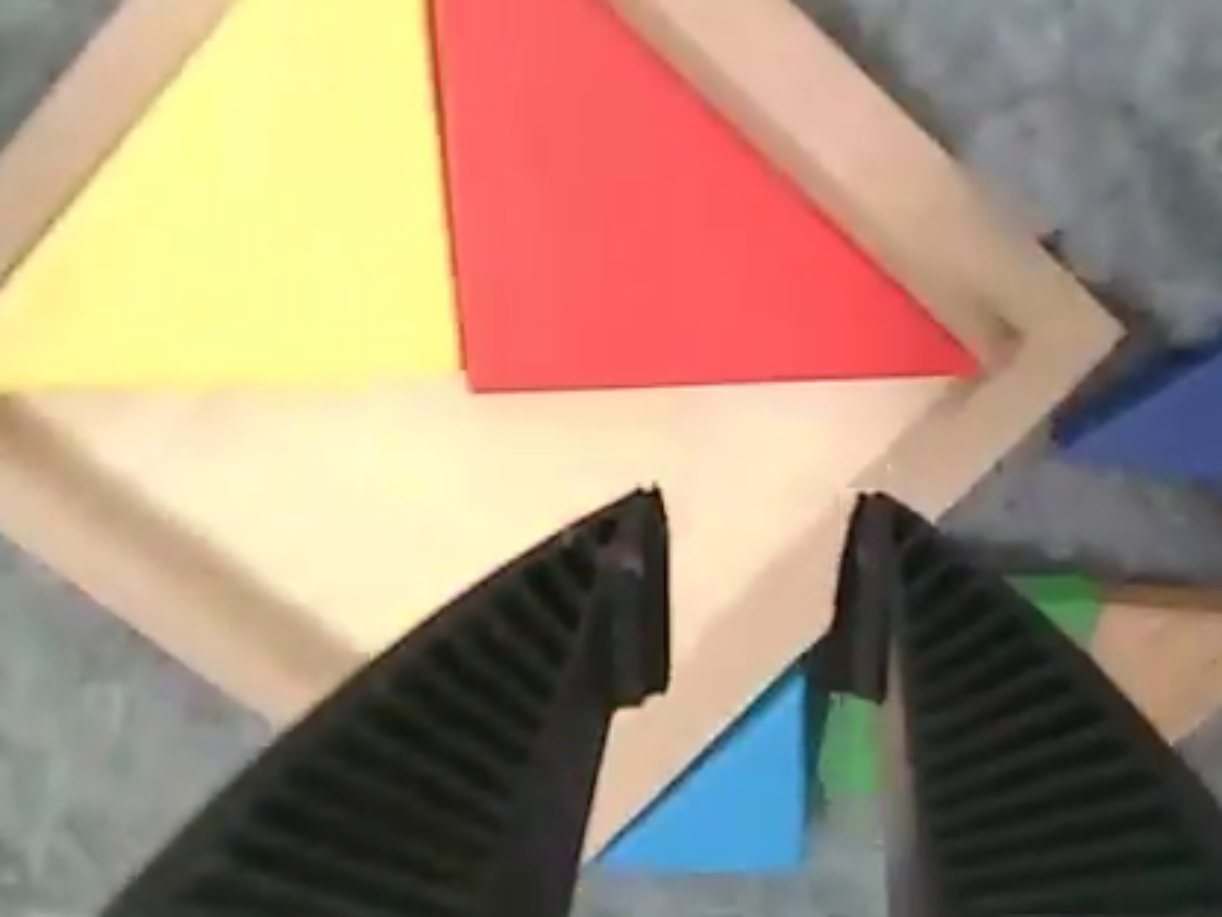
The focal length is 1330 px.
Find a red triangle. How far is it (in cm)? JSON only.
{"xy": [633, 248], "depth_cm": 17.6}
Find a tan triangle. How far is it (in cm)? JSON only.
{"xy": [1179, 648], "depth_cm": 19.9}
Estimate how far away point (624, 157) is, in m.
0.173
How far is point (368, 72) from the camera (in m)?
0.168
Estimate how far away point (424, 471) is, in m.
0.192
